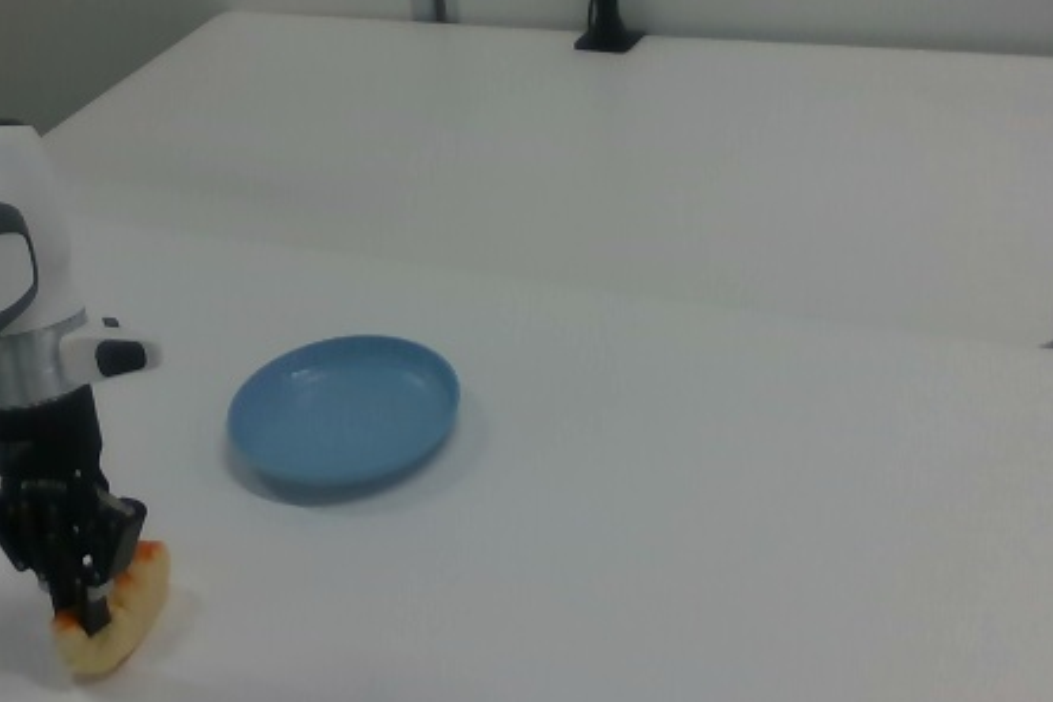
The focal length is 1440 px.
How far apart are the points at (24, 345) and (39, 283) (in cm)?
4.0
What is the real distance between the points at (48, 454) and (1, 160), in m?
0.195
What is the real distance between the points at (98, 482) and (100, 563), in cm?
5.4
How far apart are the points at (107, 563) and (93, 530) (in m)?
0.038
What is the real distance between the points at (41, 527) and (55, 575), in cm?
3.9
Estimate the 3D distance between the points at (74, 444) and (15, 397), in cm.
5.4
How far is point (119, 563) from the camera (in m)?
0.988
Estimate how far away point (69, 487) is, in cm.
96.1
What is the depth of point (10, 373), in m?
0.913
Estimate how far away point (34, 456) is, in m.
0.938
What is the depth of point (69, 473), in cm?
95.8
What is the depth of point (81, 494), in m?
0.958
